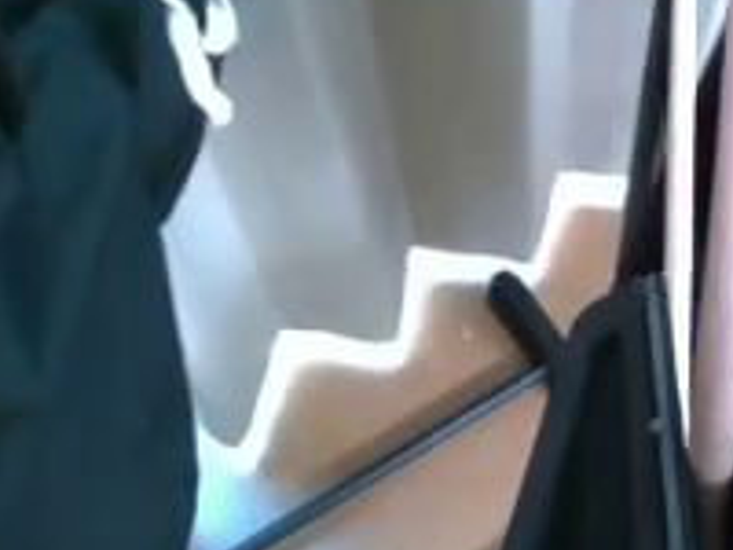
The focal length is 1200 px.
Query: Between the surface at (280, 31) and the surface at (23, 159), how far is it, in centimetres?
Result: Around 38.8cm, point to point.
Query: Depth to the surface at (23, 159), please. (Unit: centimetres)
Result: 48.6cm.
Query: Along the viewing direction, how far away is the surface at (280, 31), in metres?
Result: 0.848m, roughly.
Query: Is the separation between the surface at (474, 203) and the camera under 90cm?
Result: No.
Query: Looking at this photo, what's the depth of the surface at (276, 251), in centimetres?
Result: Somewhere near 114.5cm.
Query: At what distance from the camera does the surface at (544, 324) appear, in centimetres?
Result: Approximately 129.7cm.
